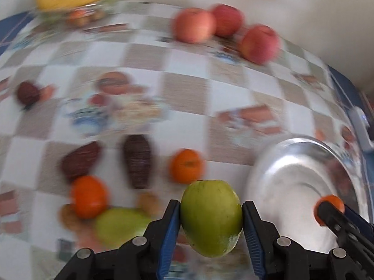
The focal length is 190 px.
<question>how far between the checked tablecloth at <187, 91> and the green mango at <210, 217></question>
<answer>193 millimetres</answer>
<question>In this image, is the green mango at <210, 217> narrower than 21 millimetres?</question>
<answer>No</answer>
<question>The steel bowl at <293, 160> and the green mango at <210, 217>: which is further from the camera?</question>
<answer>The steel bowl</answer>
